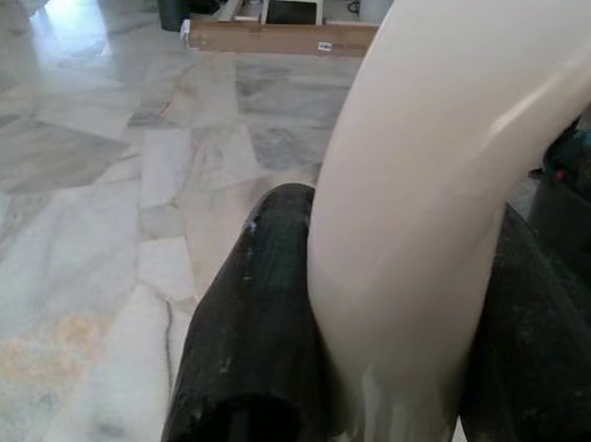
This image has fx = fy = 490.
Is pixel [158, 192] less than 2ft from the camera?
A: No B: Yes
A

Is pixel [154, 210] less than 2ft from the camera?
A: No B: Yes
A

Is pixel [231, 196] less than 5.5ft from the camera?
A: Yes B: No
A

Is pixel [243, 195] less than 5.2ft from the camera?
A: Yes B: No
A

